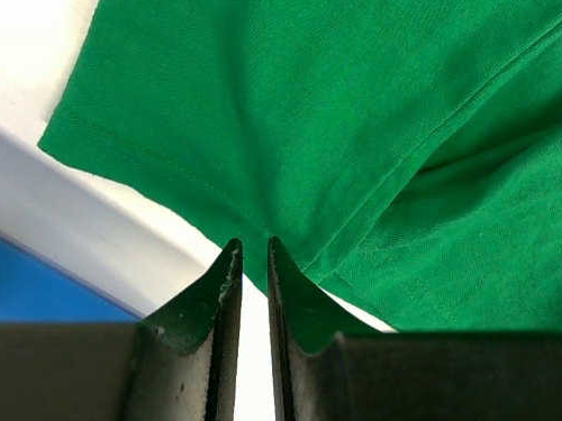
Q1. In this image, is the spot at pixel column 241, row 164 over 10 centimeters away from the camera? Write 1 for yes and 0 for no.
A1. 1

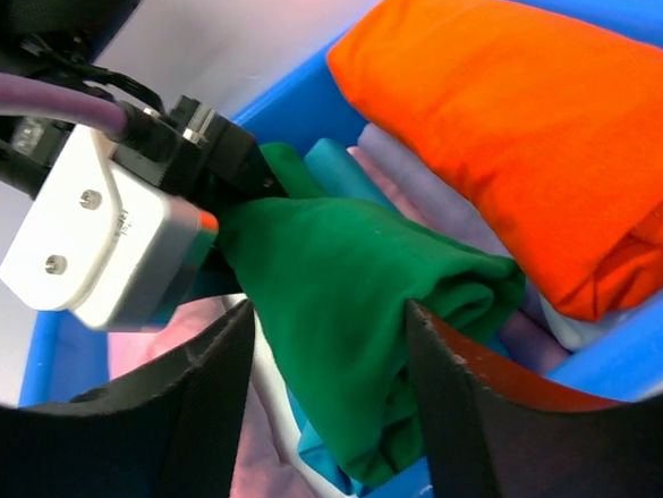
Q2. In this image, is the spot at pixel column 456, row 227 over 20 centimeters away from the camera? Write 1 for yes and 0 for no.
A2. 1

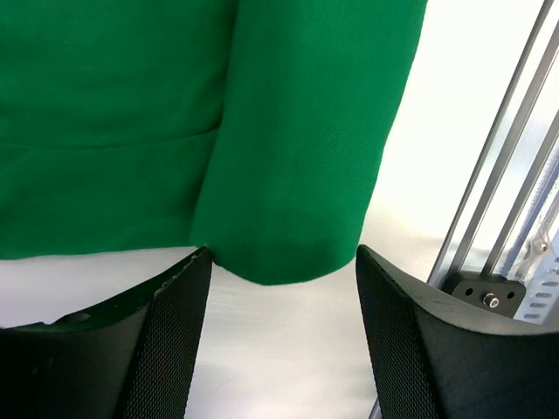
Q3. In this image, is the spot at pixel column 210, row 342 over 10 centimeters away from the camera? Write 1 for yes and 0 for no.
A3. 1

